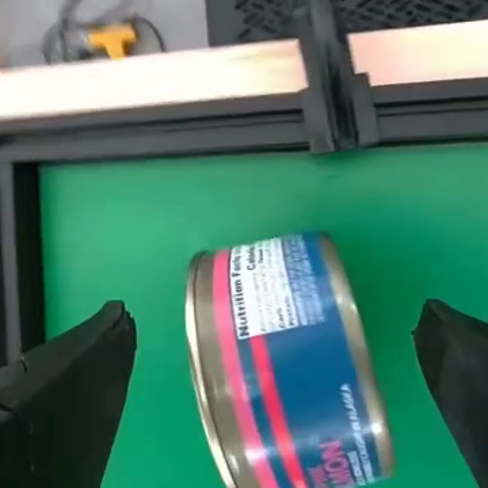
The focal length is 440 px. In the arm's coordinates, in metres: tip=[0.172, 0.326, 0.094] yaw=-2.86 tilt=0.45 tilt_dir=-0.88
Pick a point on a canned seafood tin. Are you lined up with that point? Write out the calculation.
Canned seafood tin: at (289, 399)
Going straight down, the gripper lands at: (279, 320)
Gap right in the image ≈ 0.002 m
Gap up in the image ≈ -0.020 m
Image right, in the arm's axes = (cos(yaw), sin(yaw)) = (cos(-2.86), sin(-2.86)) = (-0.961, -0.278)
Image up, in the arm's axes = (-sin(yaw), cos(yaw)) = (0.278, -0.961)
Move = gap right × image right + gap up × image up = 0.002 × (-0.961, -0.278) + (-0.020) × (0.278, -0.961) = (-0.007, 0.019) m
New position = tip + move = (0.172, 0.326) + (-0.007, 0.019) = (0.165, 0.345) m
Length of the move = √((-0.007)² + 0.019²) = 0.02025 m
Lined up (within 0.02 m)? 0.02025 ≥ 0.02, so no
